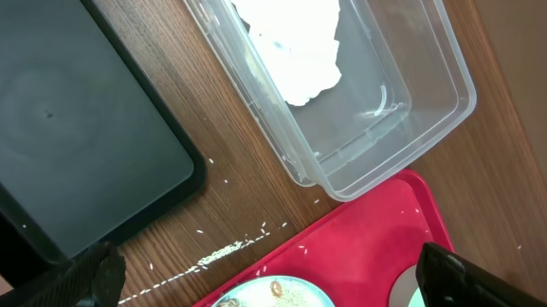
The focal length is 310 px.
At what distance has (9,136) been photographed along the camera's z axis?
10.78 inches

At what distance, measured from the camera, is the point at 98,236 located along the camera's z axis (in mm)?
300

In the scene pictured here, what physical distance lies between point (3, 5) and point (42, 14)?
0.030 meters

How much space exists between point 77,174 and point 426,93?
380mm

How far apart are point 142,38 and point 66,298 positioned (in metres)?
0.288

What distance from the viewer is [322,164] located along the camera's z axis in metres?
0.368

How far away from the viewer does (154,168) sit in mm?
312

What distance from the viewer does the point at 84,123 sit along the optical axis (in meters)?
0.291

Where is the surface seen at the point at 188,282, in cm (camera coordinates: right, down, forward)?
(-9.3, 14.0, 33.3)

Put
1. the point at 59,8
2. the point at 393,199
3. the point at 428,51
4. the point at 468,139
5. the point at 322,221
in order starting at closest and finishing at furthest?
the point at 59,8, the point at 428,51, the point at 322,221, the point at 393,199, the point at 468,139

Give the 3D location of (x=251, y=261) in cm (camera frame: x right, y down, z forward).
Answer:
(-2.5, 12.4, 35.3)

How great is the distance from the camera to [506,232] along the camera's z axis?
0.476 m

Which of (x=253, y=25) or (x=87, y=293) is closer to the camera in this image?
(x=87, y=293)

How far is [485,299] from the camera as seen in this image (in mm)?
66

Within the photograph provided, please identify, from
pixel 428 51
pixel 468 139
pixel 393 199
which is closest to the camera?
pixel 428 51

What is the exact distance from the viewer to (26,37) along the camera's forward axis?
27.3 cm

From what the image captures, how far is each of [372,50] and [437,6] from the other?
0.097 metres

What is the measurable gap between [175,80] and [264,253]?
21.6cm

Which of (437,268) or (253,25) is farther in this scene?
(253,25)

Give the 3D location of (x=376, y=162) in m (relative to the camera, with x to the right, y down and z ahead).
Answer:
(0.102, 0.009, 0.304)

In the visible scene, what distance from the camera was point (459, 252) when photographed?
449 mm

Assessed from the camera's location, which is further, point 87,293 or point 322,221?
point 322,221

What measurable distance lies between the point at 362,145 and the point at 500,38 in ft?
0.902
